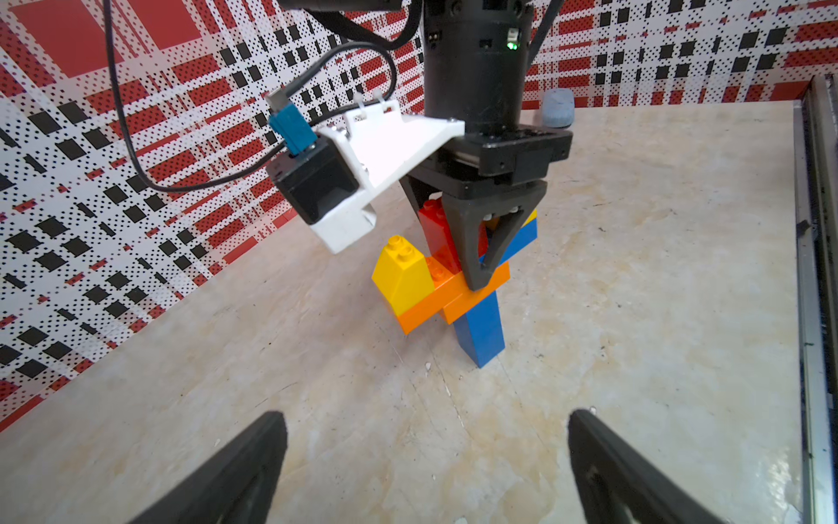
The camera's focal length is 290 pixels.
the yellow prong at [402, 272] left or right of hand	Left
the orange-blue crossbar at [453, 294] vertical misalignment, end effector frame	0.024 metres down
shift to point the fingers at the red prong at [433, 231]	0.007 metres to the right, then 0.013 metres up
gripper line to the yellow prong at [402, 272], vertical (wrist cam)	0.003 metres up
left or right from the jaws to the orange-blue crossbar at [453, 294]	Right
